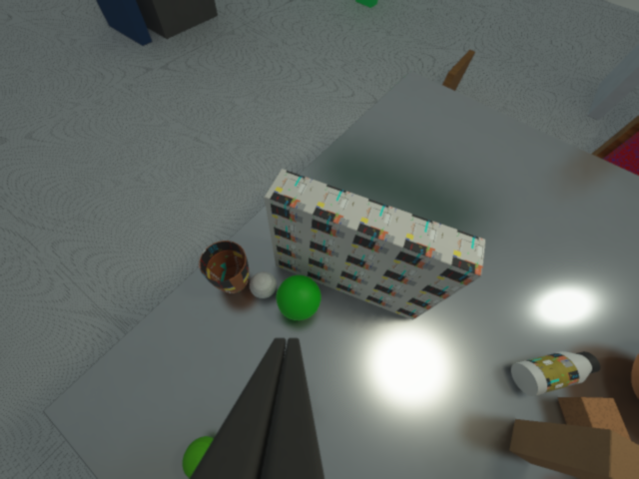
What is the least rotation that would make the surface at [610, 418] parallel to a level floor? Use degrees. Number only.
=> 0
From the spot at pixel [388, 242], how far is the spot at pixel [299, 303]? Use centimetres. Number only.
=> 16.7
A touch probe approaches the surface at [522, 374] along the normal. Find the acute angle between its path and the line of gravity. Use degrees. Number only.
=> 90
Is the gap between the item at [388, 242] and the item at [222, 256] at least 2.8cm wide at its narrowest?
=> yes
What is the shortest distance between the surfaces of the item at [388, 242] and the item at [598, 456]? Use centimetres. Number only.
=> 18.8
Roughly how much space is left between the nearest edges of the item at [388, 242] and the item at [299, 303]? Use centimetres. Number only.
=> 1.2
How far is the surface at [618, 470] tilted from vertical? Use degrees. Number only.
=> 90
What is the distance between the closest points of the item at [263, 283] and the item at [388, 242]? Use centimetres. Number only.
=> 2.4
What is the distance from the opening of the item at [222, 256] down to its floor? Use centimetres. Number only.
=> 7.6
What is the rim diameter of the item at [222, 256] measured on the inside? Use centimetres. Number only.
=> 6.4
